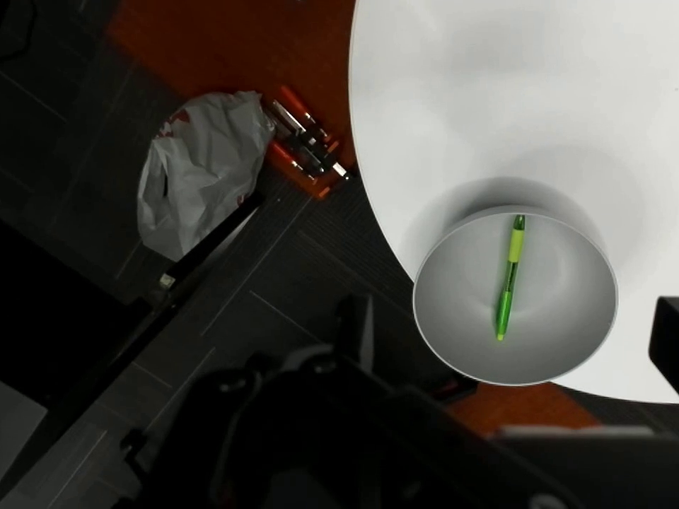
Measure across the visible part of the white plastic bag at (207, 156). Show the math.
Real size ≈ 37.5 cm
Edges: (139, 230), (259, 102)
Size in the image = √((259 - 139)² + (230 - 102)²) = 175 px
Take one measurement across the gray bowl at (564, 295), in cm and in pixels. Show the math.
Real size ≈ 16.4 cm
Edges: (464, 374), (565, 223)
Size in the image = √((565 - 464)² + (374 - 223)²) = 182 px
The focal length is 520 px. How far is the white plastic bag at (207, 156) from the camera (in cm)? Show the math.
Depth = focal length × real size / size in the image = 520 × 37.5 / 175 = 111.4 cm
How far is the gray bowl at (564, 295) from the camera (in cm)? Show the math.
Depth = focal length × real size / size in the image = 520 × 16.4 / 182 = 46.9 cm
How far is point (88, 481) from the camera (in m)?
1.916
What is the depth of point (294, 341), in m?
1.530
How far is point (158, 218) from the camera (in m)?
1.073
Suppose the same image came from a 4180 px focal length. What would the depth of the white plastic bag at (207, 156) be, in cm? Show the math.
Depth = focal length × real size / size in the image = 4180 × 37.5 / 175 = 895.7 cm
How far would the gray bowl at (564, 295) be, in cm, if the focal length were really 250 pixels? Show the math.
Depth = focal length × real size / size in the image = 250 × 16.4 / 182 = 22.5 cm
